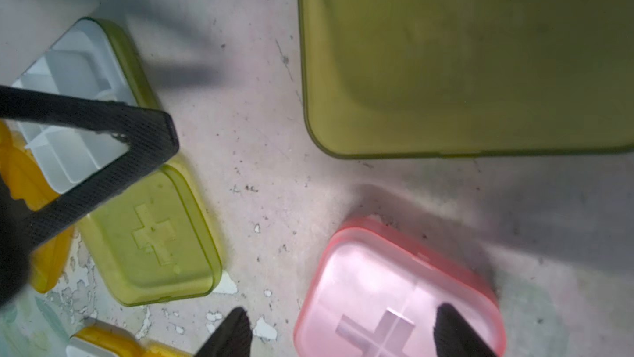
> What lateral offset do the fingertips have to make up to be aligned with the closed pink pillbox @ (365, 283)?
My estimate is 0.5 in to the right.
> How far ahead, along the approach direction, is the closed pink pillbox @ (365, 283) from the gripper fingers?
Approximately 0.7 in.
